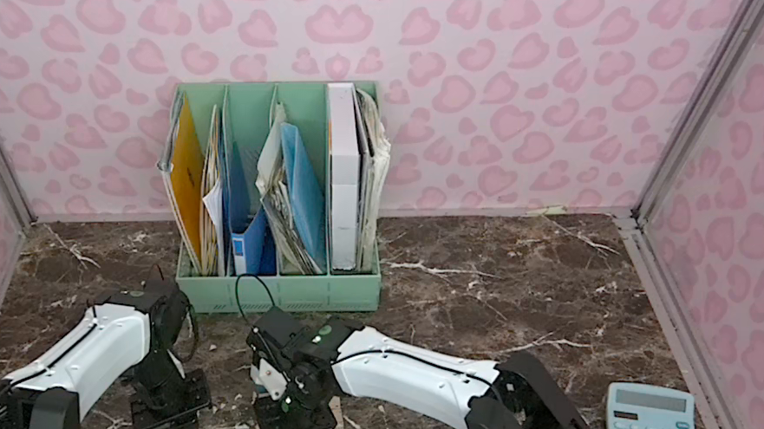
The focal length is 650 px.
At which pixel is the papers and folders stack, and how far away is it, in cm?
(257, 192), 96.0 cm
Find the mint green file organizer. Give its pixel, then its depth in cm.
(278, 184), 95.9 cm
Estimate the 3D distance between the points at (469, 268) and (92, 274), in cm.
67.3
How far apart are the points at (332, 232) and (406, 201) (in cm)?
24.5
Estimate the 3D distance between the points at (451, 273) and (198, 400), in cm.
53.9
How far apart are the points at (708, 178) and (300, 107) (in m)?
0.699
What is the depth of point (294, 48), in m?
1.022
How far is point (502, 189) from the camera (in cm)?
123.6
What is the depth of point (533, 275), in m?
1.145
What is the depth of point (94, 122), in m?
1.116
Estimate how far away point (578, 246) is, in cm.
118.9
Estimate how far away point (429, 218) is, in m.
1.232
